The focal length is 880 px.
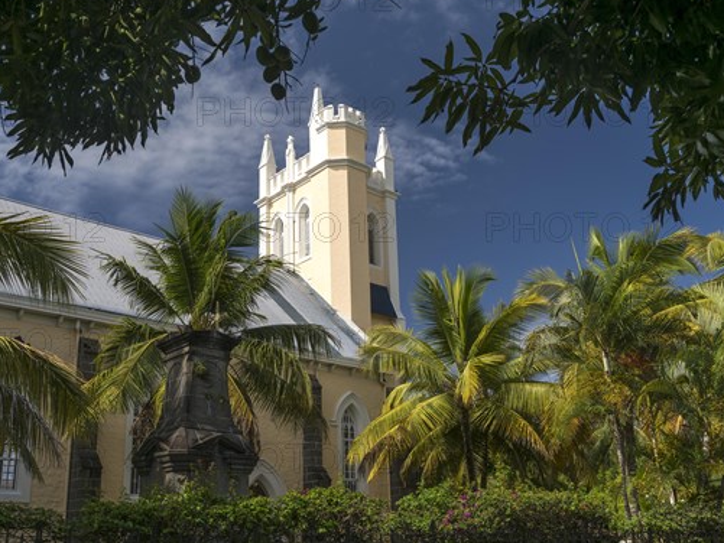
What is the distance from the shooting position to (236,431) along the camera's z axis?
1252 cm

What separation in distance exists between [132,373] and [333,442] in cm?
1476

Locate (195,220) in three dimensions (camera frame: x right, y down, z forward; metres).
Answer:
(-3.13, -0.96, 16.48)

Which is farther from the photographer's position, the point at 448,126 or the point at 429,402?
the point at 429,402

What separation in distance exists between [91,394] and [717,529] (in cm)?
1061

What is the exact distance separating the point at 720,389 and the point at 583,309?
9.53 feet

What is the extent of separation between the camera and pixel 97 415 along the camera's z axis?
1470 centimetres

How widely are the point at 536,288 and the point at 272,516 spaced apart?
11054mm

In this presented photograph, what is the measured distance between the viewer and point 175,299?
16.4 m

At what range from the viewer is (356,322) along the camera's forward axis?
35.0 meters

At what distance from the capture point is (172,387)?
12424 mm

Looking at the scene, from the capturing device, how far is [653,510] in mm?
14727

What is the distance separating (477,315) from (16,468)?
1215 cm

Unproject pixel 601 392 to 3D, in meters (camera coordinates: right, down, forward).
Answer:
(4.59, 2.31, 17.02)

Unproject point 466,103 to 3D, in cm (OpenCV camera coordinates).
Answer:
(52, -84, 442)

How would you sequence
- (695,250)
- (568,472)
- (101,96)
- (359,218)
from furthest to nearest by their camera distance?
(359,218) → (568,472) → (695,250) → (101,96)

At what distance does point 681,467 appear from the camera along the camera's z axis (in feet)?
57.7

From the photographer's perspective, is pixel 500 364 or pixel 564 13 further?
pixel 500 364

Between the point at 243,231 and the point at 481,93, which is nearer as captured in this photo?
the point at 481,93

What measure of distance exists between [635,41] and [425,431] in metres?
18.1

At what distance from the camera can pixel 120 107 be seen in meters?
4.93

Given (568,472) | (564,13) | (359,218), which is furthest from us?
(359,218)

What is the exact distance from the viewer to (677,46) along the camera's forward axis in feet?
13.0
